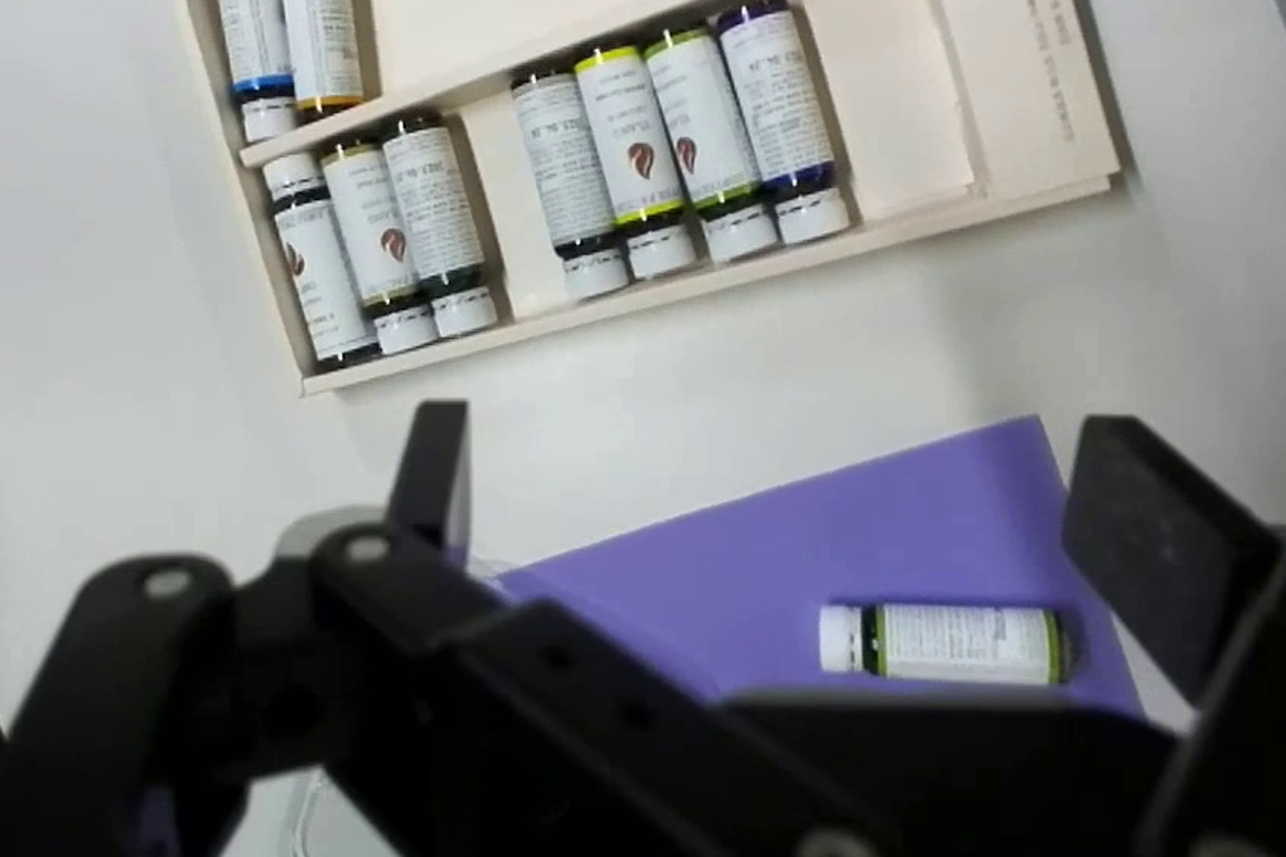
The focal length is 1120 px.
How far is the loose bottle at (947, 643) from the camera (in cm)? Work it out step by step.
Real size ≈ 7.9 cm
Endpoints: (820, 639), (1070, 647)
Size in pixels = √((1070 - 820)² + (647 - 639)²) = 250 px
Distance = focal length × real size / size in pixels = 1120 × 7.9 / 250 = 35.4 cm
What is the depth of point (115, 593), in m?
0.105
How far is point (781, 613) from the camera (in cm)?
40.7
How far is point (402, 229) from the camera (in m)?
0.413
